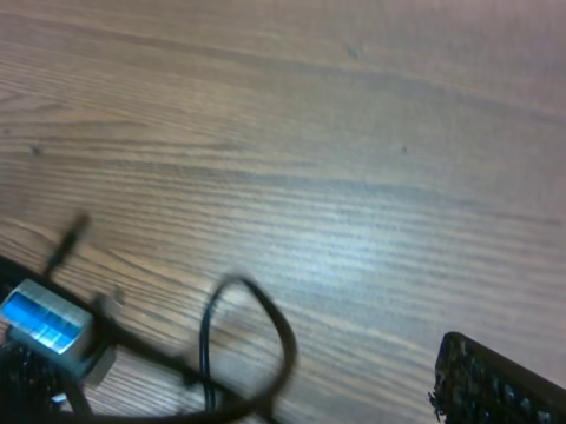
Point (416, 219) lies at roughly 31.6 centimeters from the camera.
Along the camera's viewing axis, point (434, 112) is 34.0 centimeters out.
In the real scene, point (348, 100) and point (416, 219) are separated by 12.1 centimeters, point to point.
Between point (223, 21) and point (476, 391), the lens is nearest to point (476, 391).
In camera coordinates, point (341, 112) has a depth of 34.4 centimeters.
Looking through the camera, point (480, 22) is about 36.2 centimeters away.
